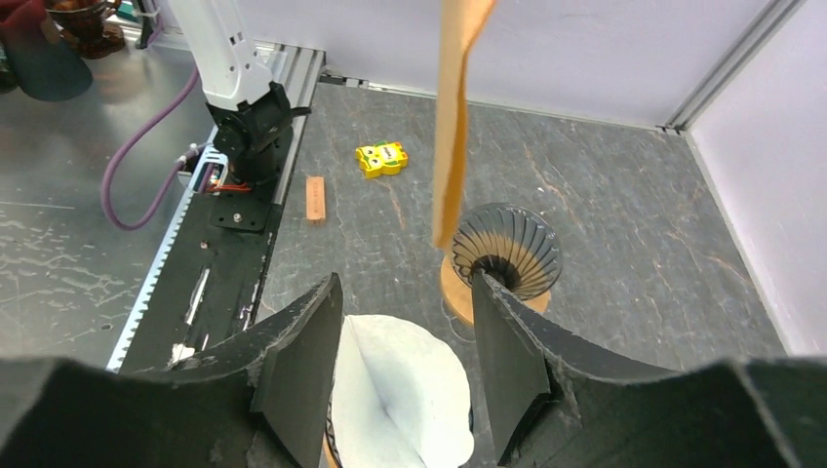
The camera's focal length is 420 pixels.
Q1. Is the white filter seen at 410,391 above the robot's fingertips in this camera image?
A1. no

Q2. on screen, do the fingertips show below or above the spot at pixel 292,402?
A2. above

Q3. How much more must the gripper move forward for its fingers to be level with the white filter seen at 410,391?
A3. 1.7 cm

